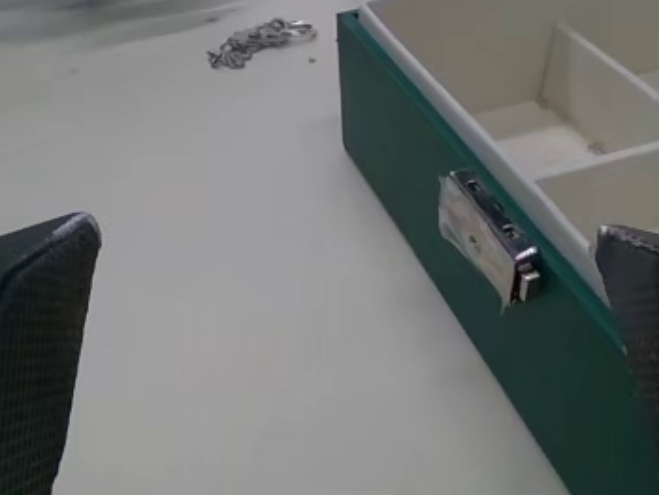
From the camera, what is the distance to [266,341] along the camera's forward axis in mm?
215

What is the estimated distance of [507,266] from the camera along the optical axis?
16.4cm

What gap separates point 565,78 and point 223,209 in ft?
0.445

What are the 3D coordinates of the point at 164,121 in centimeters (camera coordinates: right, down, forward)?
(-7.0, -5.3, 30.4)

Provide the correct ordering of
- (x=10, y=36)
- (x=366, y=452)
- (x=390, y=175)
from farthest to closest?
1. (x=10, y=36)
2. (x=390, y=175)
3. (x=366, y=452)

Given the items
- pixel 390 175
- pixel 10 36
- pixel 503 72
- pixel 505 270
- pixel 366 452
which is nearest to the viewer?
pixel 505 270

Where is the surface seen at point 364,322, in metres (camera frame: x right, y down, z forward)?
(0.010, 0.022, 0.220)

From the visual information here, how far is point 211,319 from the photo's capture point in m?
0.222

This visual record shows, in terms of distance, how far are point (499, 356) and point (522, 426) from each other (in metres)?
0.018

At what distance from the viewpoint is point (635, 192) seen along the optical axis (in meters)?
0.220

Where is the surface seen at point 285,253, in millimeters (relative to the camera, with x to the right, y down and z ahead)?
(-15, 2, 242)

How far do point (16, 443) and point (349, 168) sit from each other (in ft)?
0.699

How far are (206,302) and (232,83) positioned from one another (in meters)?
0.134

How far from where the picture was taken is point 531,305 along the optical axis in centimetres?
17.3

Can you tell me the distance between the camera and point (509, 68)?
0.276 metres

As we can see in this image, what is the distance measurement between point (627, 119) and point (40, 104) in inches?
9.45

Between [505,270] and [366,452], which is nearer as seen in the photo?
[505,270]

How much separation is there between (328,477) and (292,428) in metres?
0.016

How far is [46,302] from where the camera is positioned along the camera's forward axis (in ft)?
0.259

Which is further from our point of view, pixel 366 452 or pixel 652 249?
pixel 366 452

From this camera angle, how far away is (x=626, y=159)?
0.211 meters

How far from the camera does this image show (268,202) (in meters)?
0.262

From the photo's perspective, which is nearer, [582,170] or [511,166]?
[511,166]
